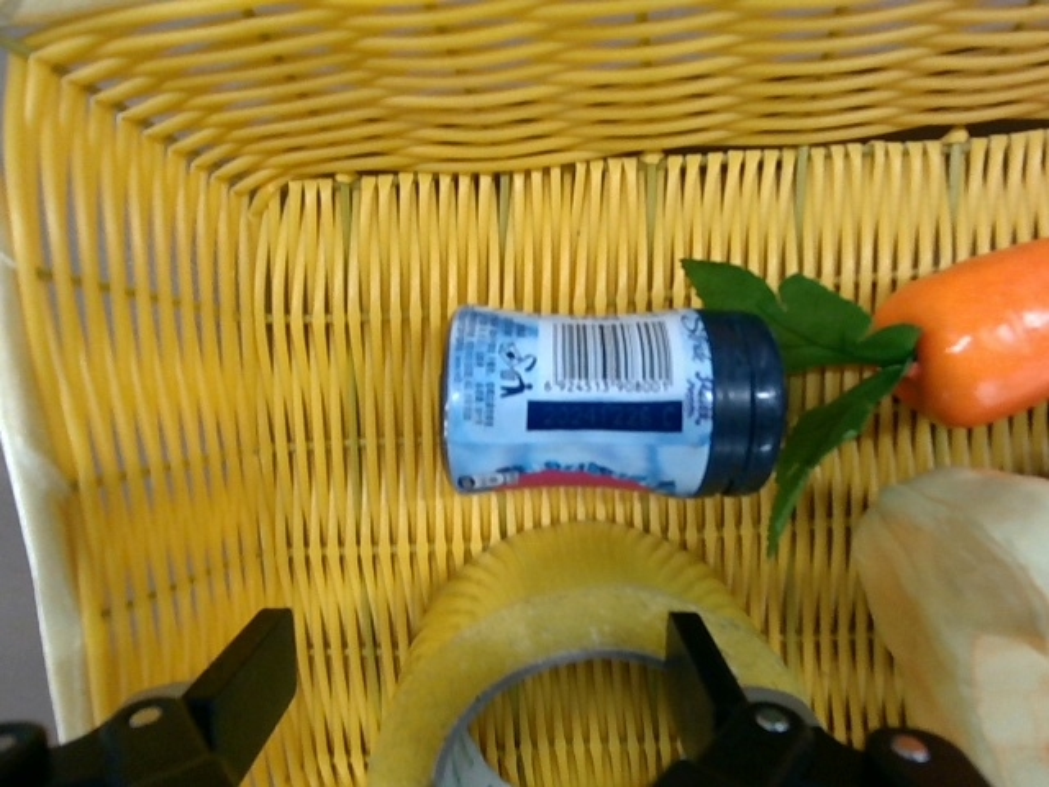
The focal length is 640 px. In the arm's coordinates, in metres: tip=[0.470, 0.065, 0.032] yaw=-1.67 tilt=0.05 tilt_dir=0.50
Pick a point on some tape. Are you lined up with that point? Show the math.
Tape: at (581, 591)
Going straight down, the gripper lands at: (486, 626)
Error right in the image ≈ 0.025 m
Error up in the image ≈ 0.011 m
Image right, in the arm's axes = (cos(yaw), sin(yaw)) = (cos(-1.67), sin(-1.67)) = (-0.099, -0.995)
Image up, in the arm's axes = (-sin(yaw), cos(yaw)) = (0.995, -0.099)
Move = error right × image right + error up × image up = 0.025 × (-0.099, -0.995) + 0.011 × (0.995, -0.099) = (0.008, -0.026) m
Target = tip + move = (0.470, 0.065) + (0.008, -0.026) = (0.478, 0.039) m
Distance to move = √(0.008² + (-0.026)²) = 0.027 m
Lined up (within 0.02 m)? 0.027 ≥ 0.02, so no
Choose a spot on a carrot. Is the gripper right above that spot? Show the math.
Carrot: at (977, 373)
Going straight down, the gripper lands at: (486, 626)
Error right in the image ≈ 0.118 m
Error up in the image ≈ 0.064 m
Image right, in the arm's axes = (cos(yaw), sin(yaw)) = (cos(-1.67), sin(-1.67)) = (-0.099, -0.995)
Image up, in the arm's axes = (-sin(yaw), cos(yaw)) = (0.995, -0.099)
Move = error right × image right + error up × image up = 0.118 × (-0.099, -0.995) + 0.064 × (0.995, -0.099) = (0.052, -0.124) m
Target = tip + move = (0.470, 0.065) + (0.052, -0.124) = (0.522, -0.059) m
Distance to move = √(0.052² + (-0.124)²) = 0.134 m
Lined up (within 0.02 m)? 0.134 ≥ 0.02, so no
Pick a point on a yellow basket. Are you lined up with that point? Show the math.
Yellow basket: at (264, 195)
Going straight down, the gripper lands at: (486, 626)
Error right in the image ≈ -0.063 m
Error up in the image ≈ 0.115 m
Image right, in the arm's axes = (cos(yaw), sin(yaw)) = (cos(-1.67), sin(-1.67)) = (-0.099, -0.995)
Image up, in the arm's axes = (-sin(yaw), cos(yaw)) = (0.995, -0.099)
Move = error right × image right + error up × image up = -0.063 × (-0.099, -0.995) + 0.115 × (0.995, -0.099) = (0.121, 0.051) m
Target = tip + move = (0.470, 0.065) + (0.121, 0.051) = (0.591, 0.116) m
Distance to move = √(0.121² + 0.051²) = 0.131 m
Lined up (within 0.02 m)? 0.131 ≥ 0.02, so no
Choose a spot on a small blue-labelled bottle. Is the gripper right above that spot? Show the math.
Small blue-labelled bottle: at (664, 402)
Going straight down, the gripper lands at: (486, 626)
Error right in the image ≈ 0.042 m
Error up in the image ≈ 0.058 m
Image right, in the arm's axes = (cos(yaw), sin(yaw)) = (cos(-1.67), sin(-1.67)) = (-0.099, -0.995)
Image up, in the arm's axes = (-sin(yaw), cos(yaw)) = (0.995, -0.099)
Move = error right × image right + error up × image up = 0.042 × (-0.099, -0.995) + 0.058 × (0.995, -0.099) = (0.054, -0.048) m
Target = tip + move = (0.470, 0.065) + (0.054, -0.048) = (0.524, 0.017) m
Distance to move = √(0.054² + (-0.048)²) = 0.072 m
Lined up (within 0.02 m)? 0.072 ≥ 0.02, so no
